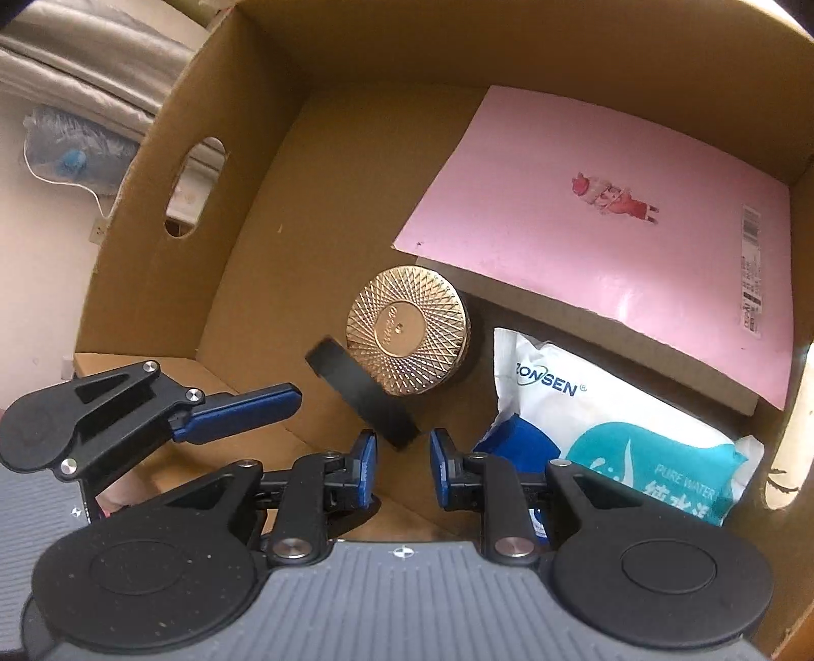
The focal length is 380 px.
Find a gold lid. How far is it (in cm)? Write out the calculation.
Position in the image: (408, 322)
Endpoints: (367, 370), (452, 286)
Apparent size = √((452 − 367)² + (370 − 286)²) = 120 px
Physical size ≈ 5.0 cm
Distance from the camera = focal length × physical size ÷ apparent size = 380 × 5.0 ÷ 120 = 15.8 cm
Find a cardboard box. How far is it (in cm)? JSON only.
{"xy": [337, 109], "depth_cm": 24.2}
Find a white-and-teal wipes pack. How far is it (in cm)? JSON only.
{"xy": [560, 404], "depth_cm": 11.9}
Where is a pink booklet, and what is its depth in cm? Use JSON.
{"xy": [606, 212], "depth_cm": 14.2}
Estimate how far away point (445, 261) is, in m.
0.160
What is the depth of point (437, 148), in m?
0.204
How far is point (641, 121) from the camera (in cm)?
13.8
